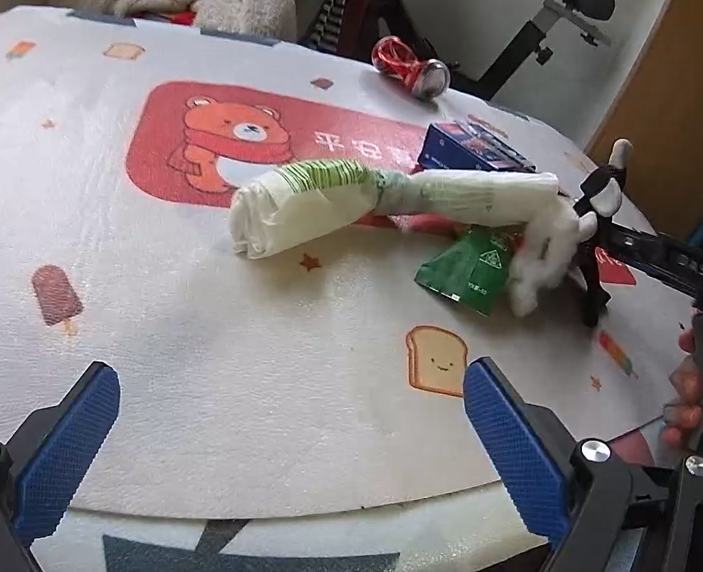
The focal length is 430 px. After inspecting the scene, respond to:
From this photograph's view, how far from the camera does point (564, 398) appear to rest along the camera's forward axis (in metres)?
0.251

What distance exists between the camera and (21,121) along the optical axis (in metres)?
0.226

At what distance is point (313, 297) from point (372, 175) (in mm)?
87

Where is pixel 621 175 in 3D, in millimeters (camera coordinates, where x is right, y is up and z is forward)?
(195, 71, 253)

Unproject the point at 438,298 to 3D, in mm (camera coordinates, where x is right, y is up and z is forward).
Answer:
(55, -9, 268)

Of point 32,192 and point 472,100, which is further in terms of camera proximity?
point 472,100

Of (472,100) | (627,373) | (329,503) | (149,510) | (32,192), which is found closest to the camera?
(149,510)

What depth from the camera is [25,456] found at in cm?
6.2

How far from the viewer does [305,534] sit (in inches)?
5.99

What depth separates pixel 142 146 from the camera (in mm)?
259

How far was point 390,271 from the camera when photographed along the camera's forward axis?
26.7 cm

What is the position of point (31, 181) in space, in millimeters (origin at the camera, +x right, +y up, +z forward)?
(-194, 60, 200)

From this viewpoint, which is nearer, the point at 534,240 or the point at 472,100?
the point at 534,240

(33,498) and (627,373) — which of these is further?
(627,373)

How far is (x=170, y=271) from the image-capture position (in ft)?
0.673

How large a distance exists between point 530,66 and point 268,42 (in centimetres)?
99.7

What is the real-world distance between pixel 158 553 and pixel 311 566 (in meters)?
0.060

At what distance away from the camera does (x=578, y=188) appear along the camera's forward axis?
52.0 cm

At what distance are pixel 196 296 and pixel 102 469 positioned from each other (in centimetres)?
9.8

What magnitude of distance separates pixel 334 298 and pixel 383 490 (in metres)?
0.108

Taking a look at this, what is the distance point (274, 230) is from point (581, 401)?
0.230 m

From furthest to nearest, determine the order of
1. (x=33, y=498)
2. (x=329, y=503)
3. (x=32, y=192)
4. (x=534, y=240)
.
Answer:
(x=534, y=240)
(x=32, y=192)
(x=329, y=503)
(x=33, y=498)

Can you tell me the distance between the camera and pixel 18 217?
18.3 centimetres
